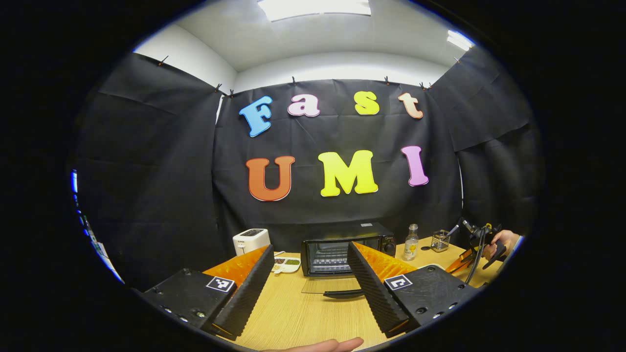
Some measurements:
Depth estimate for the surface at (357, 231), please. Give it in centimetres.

51.7 cm

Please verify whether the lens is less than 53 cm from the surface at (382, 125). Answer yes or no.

no

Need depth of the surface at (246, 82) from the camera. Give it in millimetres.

1374 mm

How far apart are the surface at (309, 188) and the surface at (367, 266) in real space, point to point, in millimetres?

755 mm

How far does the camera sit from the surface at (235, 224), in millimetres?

855 mm

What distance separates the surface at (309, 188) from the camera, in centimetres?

84.5 cm

